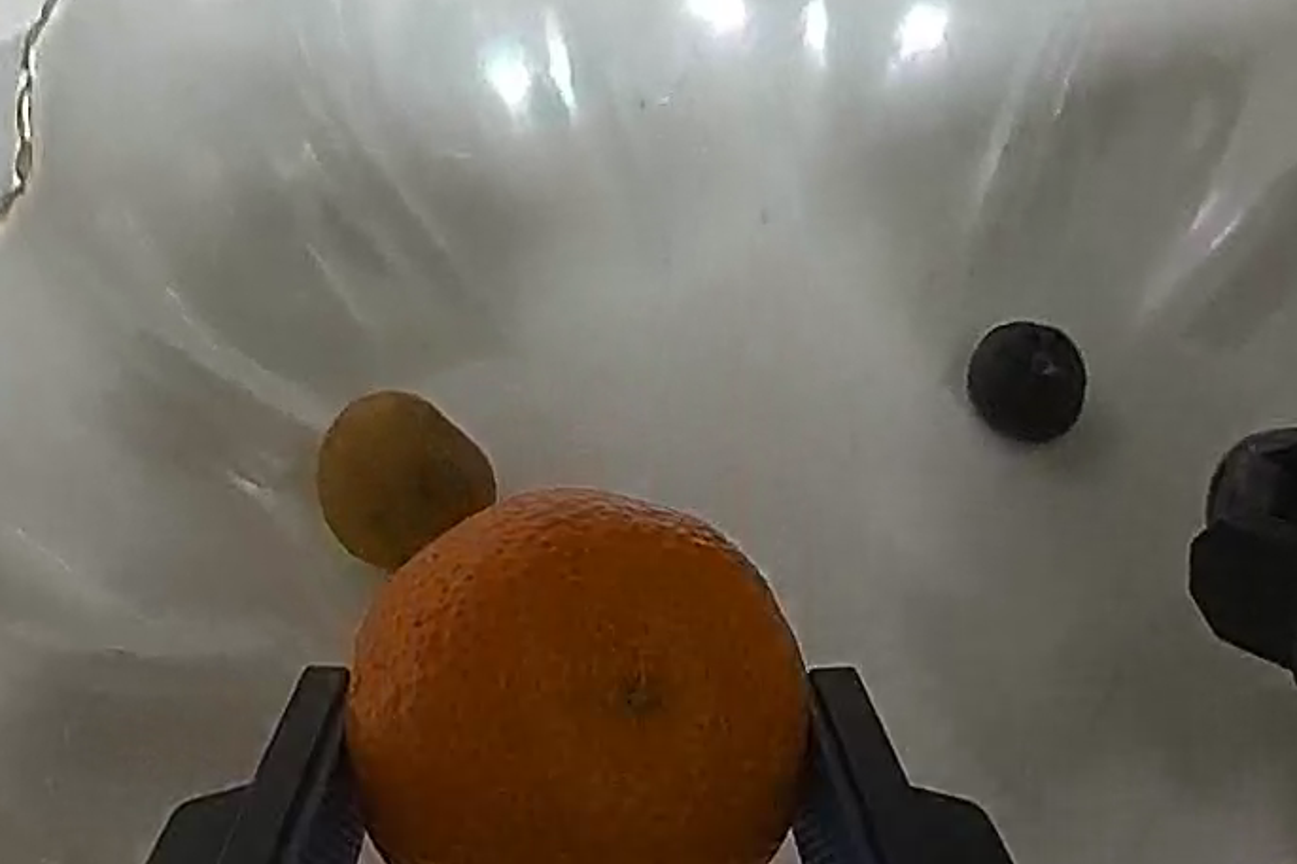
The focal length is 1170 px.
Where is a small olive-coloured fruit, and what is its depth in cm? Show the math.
Pixel: (405, 475)
Opposite edges: (323, 517), (458, 429)
Apparent size = √((458 − 323)² + (517 − 429)²) = 161 px
Actual size ≈ 2.4 cm
Depth = focal length × actual size ÷ apparent size = 1170 × 2.4 ÷ 161 = 17.4 cm
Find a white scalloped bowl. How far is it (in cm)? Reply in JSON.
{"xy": [668, 152], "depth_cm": 21.5}
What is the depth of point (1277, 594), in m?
0.127
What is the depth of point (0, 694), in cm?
13.1
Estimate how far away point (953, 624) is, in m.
0.180
